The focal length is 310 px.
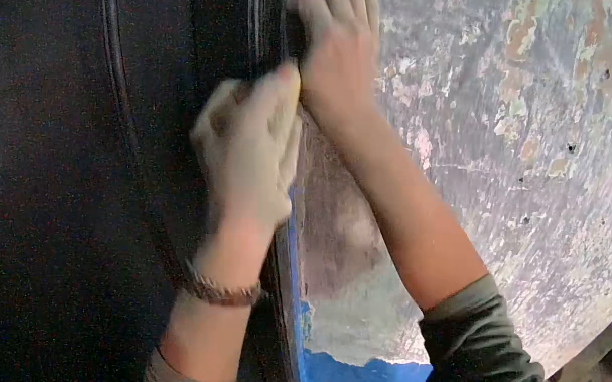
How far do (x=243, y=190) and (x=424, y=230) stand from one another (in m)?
0.15

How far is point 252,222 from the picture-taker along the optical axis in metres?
0.20

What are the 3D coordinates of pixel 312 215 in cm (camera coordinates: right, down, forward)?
(0.9, 3.3, 41.5)

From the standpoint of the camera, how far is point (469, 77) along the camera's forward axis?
25.4 centimetres

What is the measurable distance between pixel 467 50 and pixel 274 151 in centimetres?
20.4

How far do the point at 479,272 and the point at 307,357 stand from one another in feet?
1.81

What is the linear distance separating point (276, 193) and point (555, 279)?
41.4cm

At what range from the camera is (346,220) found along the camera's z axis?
404 millimetres

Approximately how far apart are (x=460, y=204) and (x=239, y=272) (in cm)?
26.1

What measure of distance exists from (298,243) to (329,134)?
243mm

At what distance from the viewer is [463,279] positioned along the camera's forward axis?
0.23 metres

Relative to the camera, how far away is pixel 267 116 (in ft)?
0.64

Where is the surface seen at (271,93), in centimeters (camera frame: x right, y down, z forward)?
(-2.3, -6.4, 19.7)

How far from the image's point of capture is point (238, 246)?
0.636 ft

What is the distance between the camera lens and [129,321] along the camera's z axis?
0.20 m

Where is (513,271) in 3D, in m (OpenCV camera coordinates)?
(0.287, 0.107, 0.351)

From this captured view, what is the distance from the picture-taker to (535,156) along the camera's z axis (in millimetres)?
265

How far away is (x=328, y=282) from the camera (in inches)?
18.85
